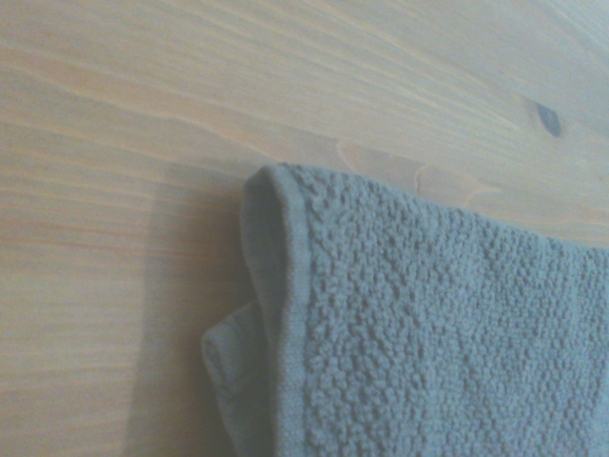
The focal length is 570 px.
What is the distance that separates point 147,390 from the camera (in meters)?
0.127

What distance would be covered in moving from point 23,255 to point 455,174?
16.0 cm

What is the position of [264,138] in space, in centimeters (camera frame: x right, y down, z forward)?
(-1.0, -2.7, 16.0)

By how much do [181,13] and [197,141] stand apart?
33 mm

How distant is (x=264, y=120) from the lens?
161 millimetres

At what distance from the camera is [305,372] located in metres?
0.129

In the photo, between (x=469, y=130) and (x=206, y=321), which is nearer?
(x=206, y=321)

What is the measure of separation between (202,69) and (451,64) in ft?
0.399

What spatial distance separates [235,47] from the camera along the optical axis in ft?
0.516

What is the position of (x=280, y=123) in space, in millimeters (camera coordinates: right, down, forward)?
(-6, -32, 165)

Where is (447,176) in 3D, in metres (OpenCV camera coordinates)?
(0.055, -0.022, 0.219)

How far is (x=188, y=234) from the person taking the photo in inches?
5.50

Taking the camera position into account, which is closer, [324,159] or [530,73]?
[324,159]

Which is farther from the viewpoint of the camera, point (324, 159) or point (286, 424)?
point (324, 159)

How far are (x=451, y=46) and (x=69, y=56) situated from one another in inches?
6.23

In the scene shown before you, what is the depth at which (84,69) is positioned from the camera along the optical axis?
0.128 m

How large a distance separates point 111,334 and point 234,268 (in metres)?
0.036

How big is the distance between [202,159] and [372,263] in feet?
0.165

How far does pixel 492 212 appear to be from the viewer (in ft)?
0.776

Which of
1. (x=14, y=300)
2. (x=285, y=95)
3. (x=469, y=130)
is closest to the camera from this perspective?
(x=14, y=300)

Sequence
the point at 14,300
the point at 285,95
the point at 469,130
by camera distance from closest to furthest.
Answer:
1. the point at 14,300
2. the point at 285,95
3. the point at 469,130

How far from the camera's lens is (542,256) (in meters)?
0.210

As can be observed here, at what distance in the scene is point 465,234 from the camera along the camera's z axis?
0.179 m
